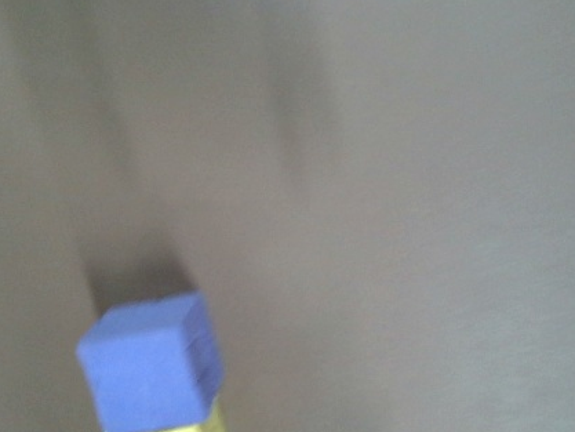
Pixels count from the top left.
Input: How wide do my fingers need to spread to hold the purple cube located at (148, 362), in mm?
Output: 78 millimetres wide.
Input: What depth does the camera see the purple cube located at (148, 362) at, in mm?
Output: Looks like 290 millimetres.
